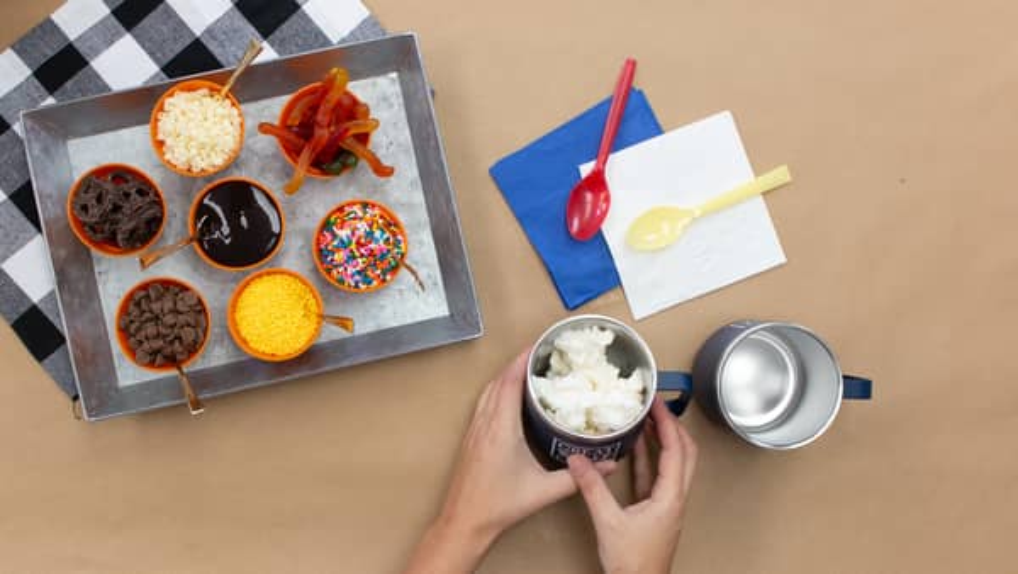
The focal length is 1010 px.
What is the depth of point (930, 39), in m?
0.820
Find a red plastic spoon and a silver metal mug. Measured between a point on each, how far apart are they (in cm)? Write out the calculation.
Red plastic spoon: pixel (594, 182), depth ≈ 77.6 cm
Silver metal mug: pixel (772, 382), depth ≈ 76.1 cm
Offset across the image ≈ 20.2 cm
Depth offset = 77.6 - 76.1 = 1.5 cm
Straight-line distance = sqrt(offset across the image^2 + depth offset^2) = sqrt(20.2^2 + 1.5^2) = 20.3 cm
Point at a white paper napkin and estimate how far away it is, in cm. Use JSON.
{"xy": [704, 238], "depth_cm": 79.0}
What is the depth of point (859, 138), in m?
0.813
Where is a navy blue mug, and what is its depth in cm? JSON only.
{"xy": [626, 362], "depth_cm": 69.6}
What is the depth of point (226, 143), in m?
0.733
